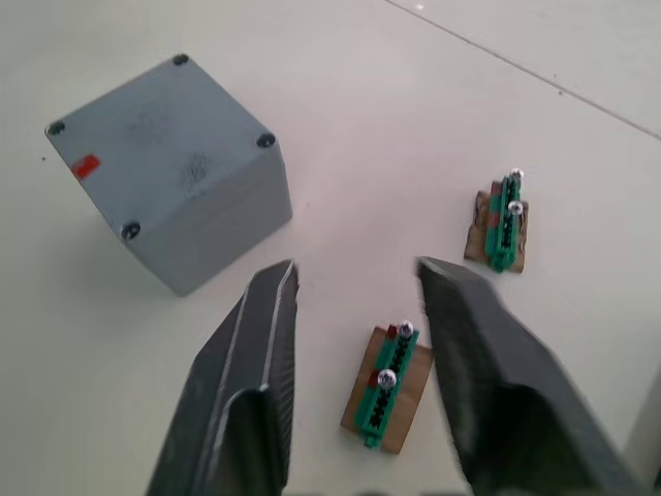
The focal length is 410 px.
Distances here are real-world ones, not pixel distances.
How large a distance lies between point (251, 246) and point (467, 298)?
14.1 centimetres

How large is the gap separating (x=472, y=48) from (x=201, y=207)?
214mm

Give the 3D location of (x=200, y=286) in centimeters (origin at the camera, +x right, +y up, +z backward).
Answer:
(-6.1, -2.1, -19.3)

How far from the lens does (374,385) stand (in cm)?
16.2

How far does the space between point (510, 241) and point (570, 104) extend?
115 mm

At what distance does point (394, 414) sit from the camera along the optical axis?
15.8 centimetres

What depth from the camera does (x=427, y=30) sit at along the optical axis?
27.8 centimetres

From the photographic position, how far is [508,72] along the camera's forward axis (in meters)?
0.25

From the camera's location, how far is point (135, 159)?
0.16 meters

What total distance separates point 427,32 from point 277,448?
286 mm

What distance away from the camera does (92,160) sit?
165mm

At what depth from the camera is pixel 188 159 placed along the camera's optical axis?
16.3 cm

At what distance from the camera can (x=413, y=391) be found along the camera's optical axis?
6.37 inches

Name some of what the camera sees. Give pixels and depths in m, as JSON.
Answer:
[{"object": "green terminal block", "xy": [386, 389], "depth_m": 0.157}]

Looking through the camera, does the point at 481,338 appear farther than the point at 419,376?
No

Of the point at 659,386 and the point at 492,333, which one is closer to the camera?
the point at 492,333

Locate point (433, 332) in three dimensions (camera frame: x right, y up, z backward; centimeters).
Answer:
(2.3, -1.9, -8.9)

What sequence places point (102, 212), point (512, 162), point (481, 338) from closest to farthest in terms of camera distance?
point (481, 338), point (102, 212), point (512, 162)
